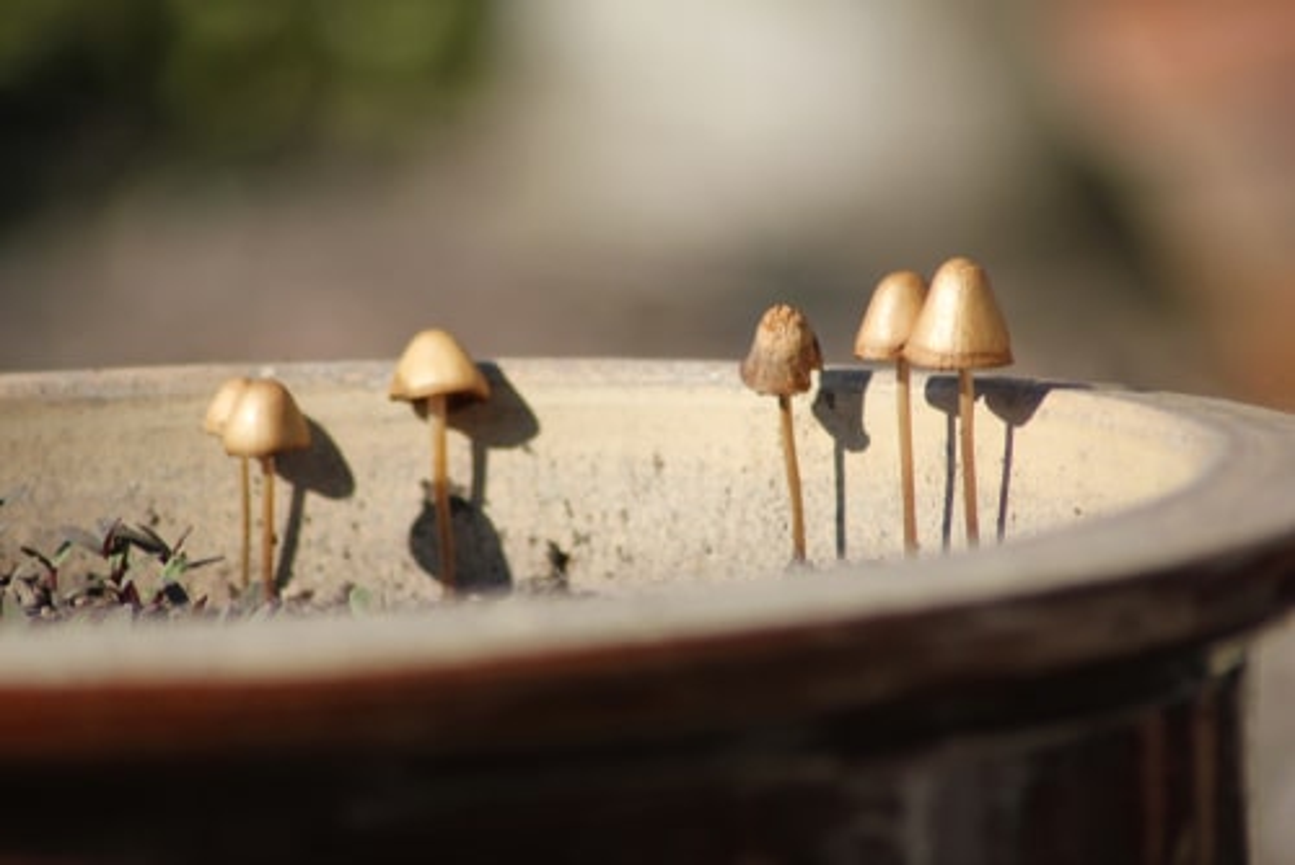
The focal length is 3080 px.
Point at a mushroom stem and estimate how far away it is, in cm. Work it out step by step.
Location: (441, 490)
Edge pixels: (436, 394), (449, 594)
Size in the image = sqrt((449 - 436)^2 + (594 - 394)^2) = 200 px
True size ≈ 3.9 cm
Depth = focal length * true size / size in the image = 3080 * 3.9 / 200 = 60.1 cm
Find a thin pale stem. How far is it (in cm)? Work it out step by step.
Location: (905, 457)
Edge pixels: (900, 358), (910, 555)
Size in the image = sqrt((910 - 900)^2 + (555 - 358)^2) = 197 px
True size ≈ 3.7 cm
Depth = focal length * true size / size in the image = 3080 * 3.7 / 197 = 57.8 cm
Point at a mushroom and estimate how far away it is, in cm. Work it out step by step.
Location: (962, 350)
Edge pixels: (957, 260), (972, 545)
Size in the image = sqrt((972 - 957)^2 + (545 - 260)^2) = 285 px
True size ≈ 5.1 cm
Depth = focal length * true size / size in the image = 3080 * 5.1 / 285 = 55.1 cm
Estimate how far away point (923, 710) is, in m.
0.42
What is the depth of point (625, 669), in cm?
39.8
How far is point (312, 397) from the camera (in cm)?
62.2
